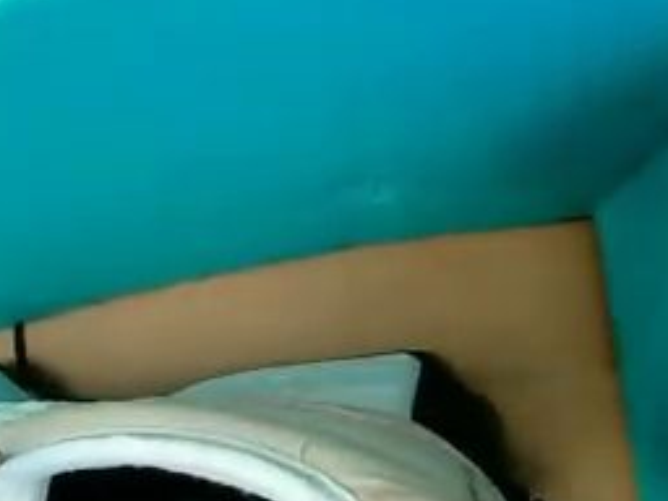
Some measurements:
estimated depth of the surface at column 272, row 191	11.7 cm
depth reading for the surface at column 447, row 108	8.9 cm
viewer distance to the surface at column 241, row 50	6.8 cm
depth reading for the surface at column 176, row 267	16.1 cm
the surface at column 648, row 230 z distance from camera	12.3 cm
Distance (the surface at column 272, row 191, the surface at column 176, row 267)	5.8 cm
